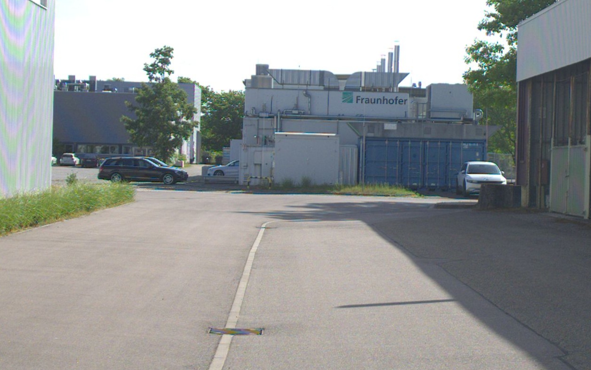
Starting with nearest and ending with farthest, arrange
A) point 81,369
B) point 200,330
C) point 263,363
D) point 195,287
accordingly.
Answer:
point 81,369, point 263,363, point 200,330, point 195,287

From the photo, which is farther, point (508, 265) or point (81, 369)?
point (508, 265)

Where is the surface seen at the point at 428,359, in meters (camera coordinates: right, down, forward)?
(1.03, 1.33, 12.48)

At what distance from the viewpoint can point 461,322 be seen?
50.2 feet

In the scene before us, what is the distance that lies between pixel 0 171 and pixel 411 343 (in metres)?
27.0

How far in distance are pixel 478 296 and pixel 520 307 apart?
135cm

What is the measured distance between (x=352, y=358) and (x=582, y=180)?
30182 millimetres

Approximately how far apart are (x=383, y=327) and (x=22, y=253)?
9646mm

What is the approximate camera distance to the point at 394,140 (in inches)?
3087

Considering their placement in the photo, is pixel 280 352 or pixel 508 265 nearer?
pixel 280 352

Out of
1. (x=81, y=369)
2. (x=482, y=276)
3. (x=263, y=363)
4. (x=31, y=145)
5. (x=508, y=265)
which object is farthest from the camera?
(x=31, y=145)

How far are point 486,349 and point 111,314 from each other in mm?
4311

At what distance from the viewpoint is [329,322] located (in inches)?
611

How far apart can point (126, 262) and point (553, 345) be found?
34.5 ft

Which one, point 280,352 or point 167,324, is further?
point 167,324

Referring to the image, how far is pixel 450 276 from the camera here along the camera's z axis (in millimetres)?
21171

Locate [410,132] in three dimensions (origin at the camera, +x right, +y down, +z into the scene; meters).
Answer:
(5.57, -2.53, 78.33)

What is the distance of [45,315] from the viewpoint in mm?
15311

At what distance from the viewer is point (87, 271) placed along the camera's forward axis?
67.5 ft

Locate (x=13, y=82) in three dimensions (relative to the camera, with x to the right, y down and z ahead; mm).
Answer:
(-7068, -2560, 40763)

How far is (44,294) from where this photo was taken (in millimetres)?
17431

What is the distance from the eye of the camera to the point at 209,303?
684 inches

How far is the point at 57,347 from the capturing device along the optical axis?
12859 millimetres
